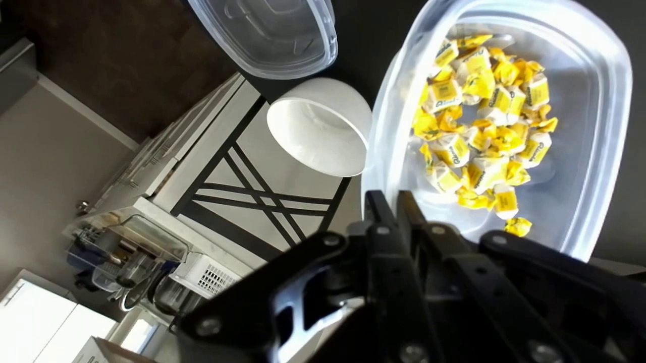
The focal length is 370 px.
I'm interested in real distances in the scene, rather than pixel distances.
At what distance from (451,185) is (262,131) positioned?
3.650 ft

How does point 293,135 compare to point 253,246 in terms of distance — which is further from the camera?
point 253,246

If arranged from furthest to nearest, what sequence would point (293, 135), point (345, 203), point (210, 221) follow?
1. point (345, 203)
2. point (210, 221)
3. point (293, 135)

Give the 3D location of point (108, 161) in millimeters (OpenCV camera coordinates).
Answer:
(-1815, -177, 3107)

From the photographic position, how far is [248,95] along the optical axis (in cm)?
136.1

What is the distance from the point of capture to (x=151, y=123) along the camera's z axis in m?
2.977

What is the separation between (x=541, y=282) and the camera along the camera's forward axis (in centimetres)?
10.8

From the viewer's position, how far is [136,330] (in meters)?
2.370

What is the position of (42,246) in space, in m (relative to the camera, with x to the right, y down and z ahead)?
(-2.047, 0.465, 2.686)

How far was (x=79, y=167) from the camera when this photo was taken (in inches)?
116.96

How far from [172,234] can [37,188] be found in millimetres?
2256

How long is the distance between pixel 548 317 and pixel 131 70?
2.743 meters

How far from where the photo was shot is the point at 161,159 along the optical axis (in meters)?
1.516

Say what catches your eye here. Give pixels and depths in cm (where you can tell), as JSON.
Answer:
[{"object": "clear bowl", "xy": [575, 101]}, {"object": "content", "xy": [484, 126], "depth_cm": 20.8}]

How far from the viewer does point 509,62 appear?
204mm

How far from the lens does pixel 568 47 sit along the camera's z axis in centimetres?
19.9

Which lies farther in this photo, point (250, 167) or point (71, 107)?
point (71, 107)

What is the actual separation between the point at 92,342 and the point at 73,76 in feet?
7.184
